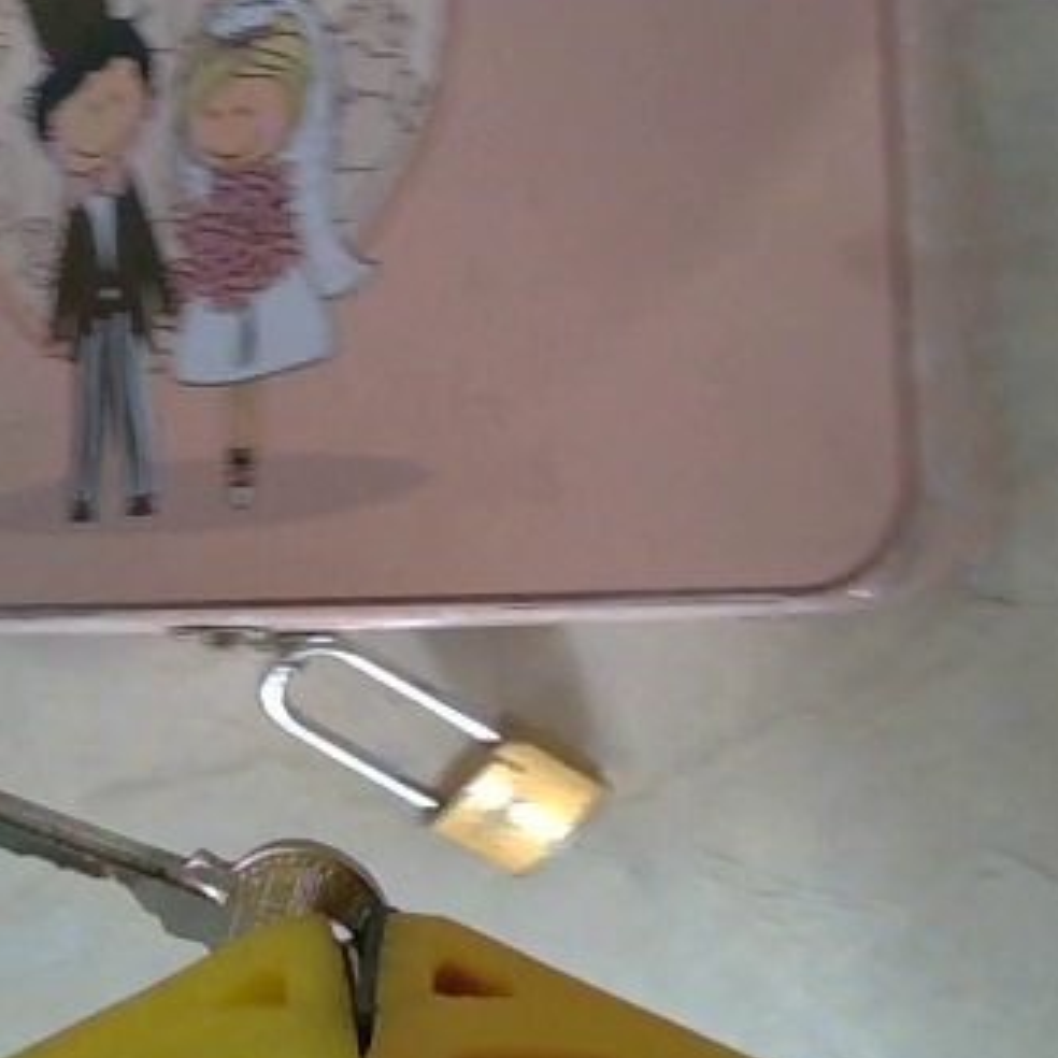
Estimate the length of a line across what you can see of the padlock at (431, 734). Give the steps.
Physical size ≈ 2.4 cm
Opposite edges: (400, 794), (450, 701)
Apparent size = √((450 − 400)² + (794 − 701)²) = 106 px
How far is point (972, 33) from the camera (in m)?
0.238
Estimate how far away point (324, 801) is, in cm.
30.5
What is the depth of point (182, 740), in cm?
33.1
